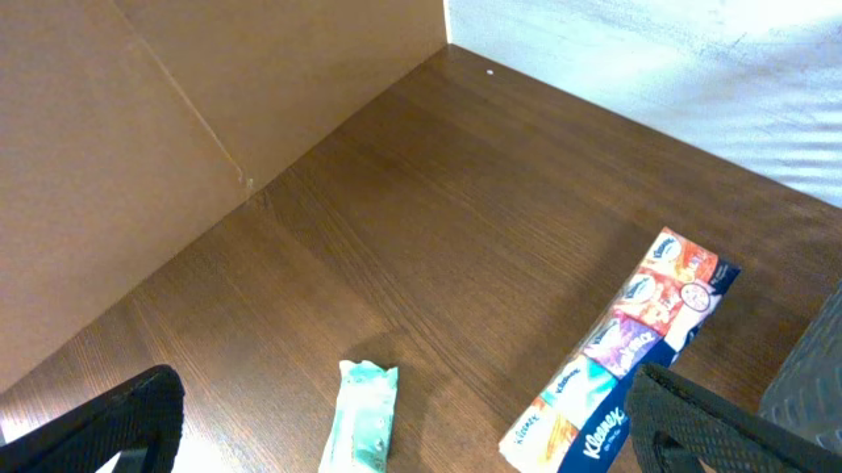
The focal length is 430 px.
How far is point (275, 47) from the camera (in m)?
0.519
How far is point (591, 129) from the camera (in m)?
0.584
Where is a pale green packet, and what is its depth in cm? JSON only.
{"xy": [361, 432], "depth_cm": 38.1}
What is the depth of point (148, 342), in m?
0.512
